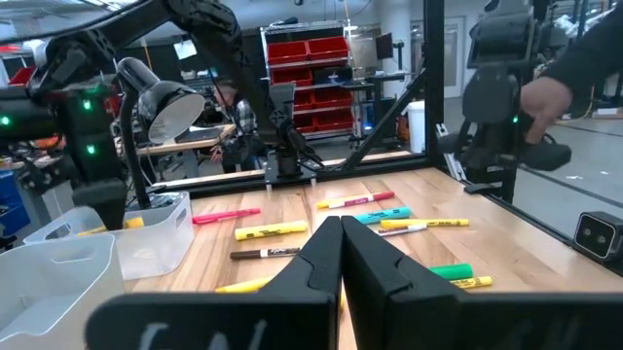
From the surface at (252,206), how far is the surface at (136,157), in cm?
Looks like 26.2 centimeters.

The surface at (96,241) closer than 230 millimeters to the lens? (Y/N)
N

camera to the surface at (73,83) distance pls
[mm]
Depth: 397 millimeters.

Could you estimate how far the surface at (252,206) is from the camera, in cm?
Maybe 66.5 centimeters.

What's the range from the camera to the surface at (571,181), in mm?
Estimated at 2730 millimeters.

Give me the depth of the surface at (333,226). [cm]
That's 9.6 centimeters.

